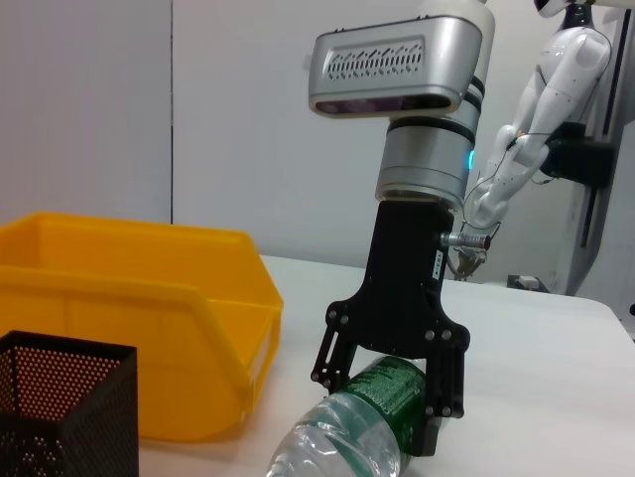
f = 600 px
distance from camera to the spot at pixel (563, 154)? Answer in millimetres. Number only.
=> 1860
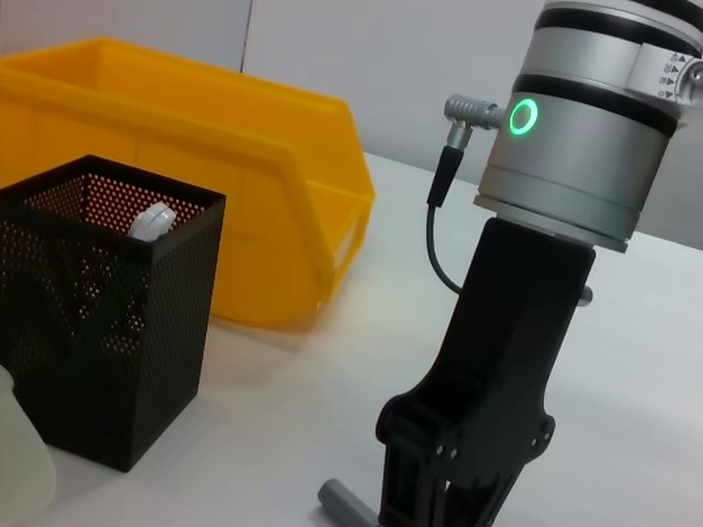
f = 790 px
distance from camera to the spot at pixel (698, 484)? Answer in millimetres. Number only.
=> 432
